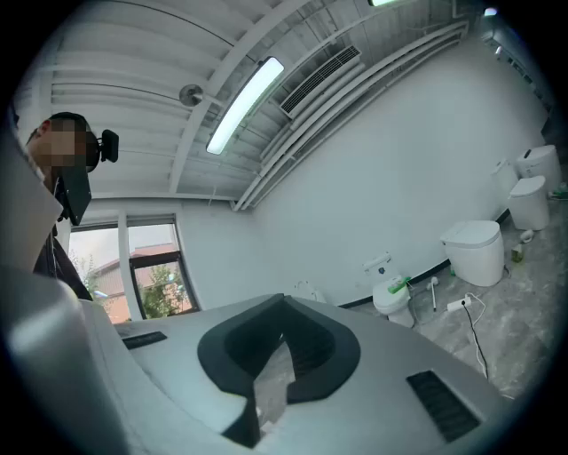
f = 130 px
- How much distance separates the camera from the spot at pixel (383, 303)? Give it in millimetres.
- 919 millimetres
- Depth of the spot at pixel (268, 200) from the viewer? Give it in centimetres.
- 294 centimetres
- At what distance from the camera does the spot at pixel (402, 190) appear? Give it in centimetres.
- 149 centimetres
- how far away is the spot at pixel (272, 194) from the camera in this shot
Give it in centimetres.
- 285 centimetres
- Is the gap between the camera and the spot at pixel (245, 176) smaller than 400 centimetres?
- yes
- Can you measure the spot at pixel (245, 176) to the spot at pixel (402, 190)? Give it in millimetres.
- 2799 millimetres
